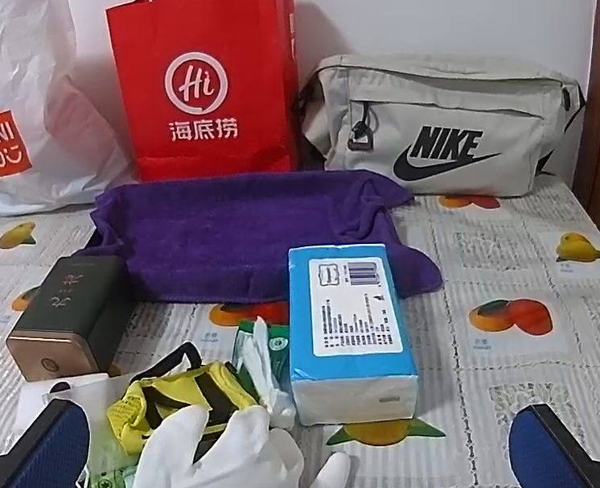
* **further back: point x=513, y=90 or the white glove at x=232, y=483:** Point x=513, y=90.
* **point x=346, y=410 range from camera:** 346 mm.
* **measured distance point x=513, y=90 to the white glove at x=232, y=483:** 578 mm.
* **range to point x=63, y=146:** 604 mm.
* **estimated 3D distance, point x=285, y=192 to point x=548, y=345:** 378 mm.
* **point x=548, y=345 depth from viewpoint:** 404 mm.
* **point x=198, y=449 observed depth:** 288 mm.
